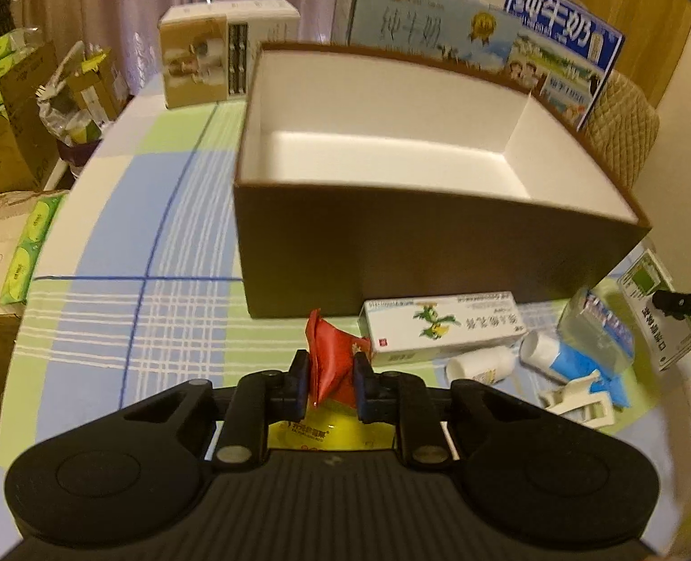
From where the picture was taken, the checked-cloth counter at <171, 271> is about 243 mm away.
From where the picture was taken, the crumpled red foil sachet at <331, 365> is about 142 mm away.
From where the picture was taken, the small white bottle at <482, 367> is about 210 mm away.
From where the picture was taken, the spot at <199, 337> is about 217 mm away.
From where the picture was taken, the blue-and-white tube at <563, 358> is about 224 mm away.
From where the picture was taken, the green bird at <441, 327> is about 225 mm away.
